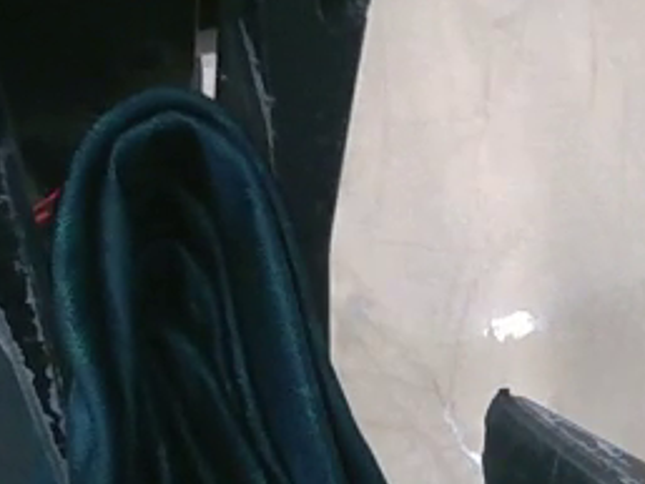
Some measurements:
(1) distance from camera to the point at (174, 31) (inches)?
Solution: approximately 7.0in
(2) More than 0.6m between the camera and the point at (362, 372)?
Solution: no
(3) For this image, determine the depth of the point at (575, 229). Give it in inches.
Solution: approximately 15.0in
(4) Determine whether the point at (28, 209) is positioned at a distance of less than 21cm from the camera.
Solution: yes
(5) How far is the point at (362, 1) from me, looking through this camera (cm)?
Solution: approximately 14.4cm
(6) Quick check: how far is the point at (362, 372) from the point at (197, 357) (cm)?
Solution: approximately 25.3cm
